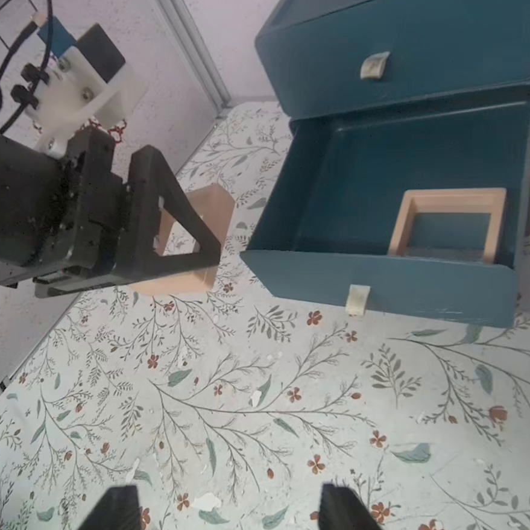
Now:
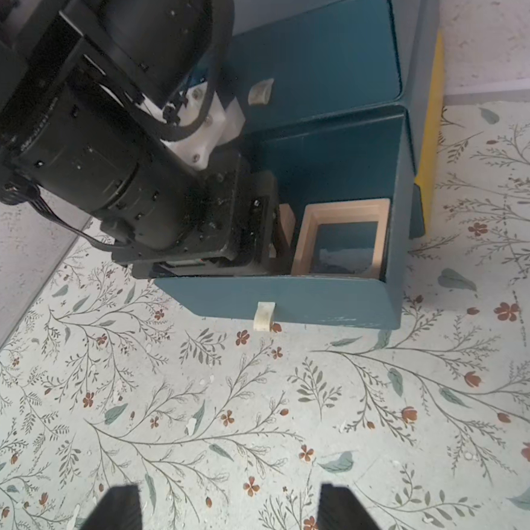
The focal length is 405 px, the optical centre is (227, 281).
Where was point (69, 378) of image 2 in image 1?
[135, 340]
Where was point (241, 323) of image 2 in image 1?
[313, 304]
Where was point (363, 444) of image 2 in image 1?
[443, 437]
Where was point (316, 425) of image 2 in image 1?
[391, 412]
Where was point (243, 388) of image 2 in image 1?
[312, 367]
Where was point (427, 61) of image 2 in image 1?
out of view
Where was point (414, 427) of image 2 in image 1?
[503, 428]
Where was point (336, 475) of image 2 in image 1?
[410, 465]
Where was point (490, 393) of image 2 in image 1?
out of view
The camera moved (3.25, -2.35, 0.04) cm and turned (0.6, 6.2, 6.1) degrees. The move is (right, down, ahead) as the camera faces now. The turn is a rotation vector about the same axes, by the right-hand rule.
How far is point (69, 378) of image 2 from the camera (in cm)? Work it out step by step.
In image 1: (135, 340)
Lens distortion: small, but non-square pixels can throw off triangulation
Estimated depth ~ 52.6 cm
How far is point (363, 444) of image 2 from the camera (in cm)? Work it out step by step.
In image 1: (443, 437)
Lens distortion: small, but non-square pixels can throw off triangulation
Estimated depth ~ 32.3 cm
